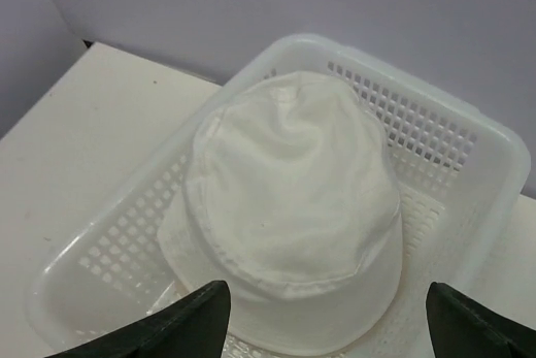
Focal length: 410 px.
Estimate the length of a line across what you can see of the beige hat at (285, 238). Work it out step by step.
True size: about 22.2 cm
Endpoints: (246, 341), (346, 83)
Size in the image = sqrt((346 - 246)^2 + (341 - 83)^2) = 277 px
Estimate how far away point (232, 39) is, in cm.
43.0
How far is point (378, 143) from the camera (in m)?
0.267
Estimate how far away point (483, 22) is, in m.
0.295
